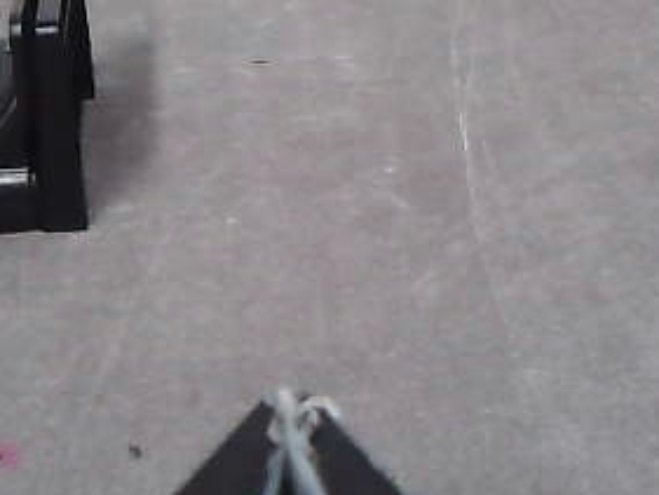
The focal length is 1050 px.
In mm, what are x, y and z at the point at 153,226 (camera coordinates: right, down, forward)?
(-64, -8, 384)

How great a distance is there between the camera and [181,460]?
0.948 feet

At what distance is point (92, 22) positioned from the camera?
54.0cm

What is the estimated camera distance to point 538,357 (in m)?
0.33

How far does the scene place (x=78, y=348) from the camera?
326 millimetres

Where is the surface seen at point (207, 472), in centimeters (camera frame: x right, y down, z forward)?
(-1.2, 2.3, 10.7)

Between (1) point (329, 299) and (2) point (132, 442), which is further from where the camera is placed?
(1) point (329, 299)

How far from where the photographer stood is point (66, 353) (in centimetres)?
32.4

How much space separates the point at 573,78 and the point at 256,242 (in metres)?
0.19

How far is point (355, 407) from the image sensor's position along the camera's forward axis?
0.31 meters

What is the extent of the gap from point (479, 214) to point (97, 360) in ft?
0.50

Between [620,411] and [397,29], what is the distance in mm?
278

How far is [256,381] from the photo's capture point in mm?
316

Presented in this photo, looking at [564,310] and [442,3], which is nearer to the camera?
[564,310]

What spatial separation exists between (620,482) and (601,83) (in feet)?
0.80

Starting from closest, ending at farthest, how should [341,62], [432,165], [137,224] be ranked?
[137,224] → [432,165] → [341,62]

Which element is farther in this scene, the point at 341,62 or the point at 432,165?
the point at 341,62

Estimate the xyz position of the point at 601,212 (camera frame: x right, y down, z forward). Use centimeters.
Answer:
(10.1, -1.3, 39.5)

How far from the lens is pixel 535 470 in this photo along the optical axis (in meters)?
0.29

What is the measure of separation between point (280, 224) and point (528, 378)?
0.373 feet

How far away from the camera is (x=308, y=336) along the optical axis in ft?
1.09

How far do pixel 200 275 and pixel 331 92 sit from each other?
14.7 centimetres

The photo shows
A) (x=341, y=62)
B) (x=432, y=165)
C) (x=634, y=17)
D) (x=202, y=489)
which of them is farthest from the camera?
(x=634, y=17)
